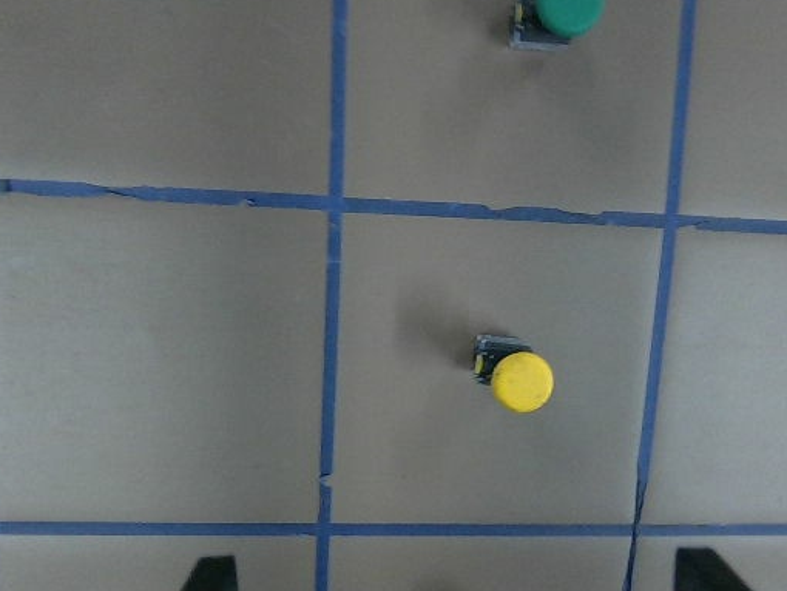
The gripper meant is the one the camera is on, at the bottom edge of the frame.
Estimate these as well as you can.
- Robot, how far are your fingertips from the yellow cap? In inches, please. Number only.
= 11.5
